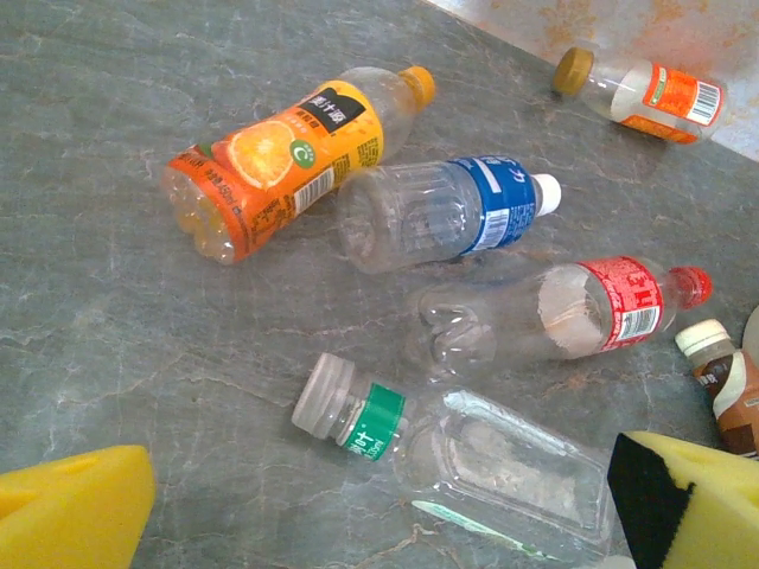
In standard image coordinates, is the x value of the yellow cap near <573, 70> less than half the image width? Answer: no
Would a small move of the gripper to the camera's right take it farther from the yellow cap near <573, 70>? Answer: no
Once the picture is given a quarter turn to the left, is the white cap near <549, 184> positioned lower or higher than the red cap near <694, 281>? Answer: lower
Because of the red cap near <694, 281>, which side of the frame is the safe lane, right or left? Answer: left
